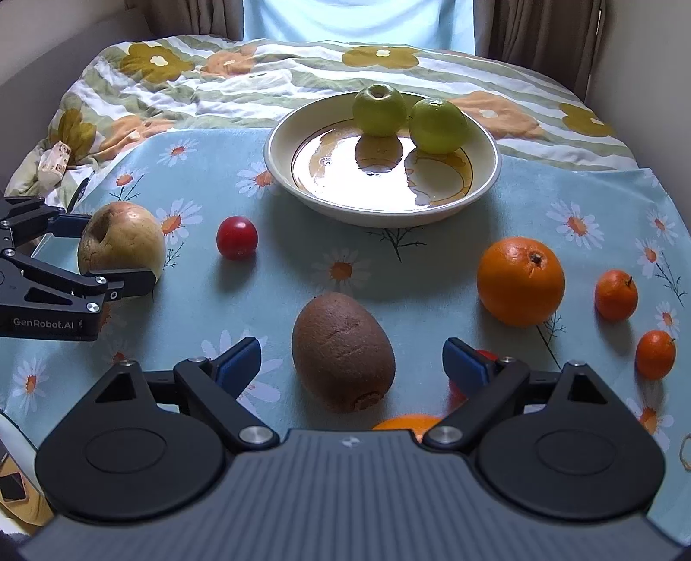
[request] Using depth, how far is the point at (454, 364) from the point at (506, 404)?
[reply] 51 millimetres
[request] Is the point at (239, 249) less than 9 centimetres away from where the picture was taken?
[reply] No
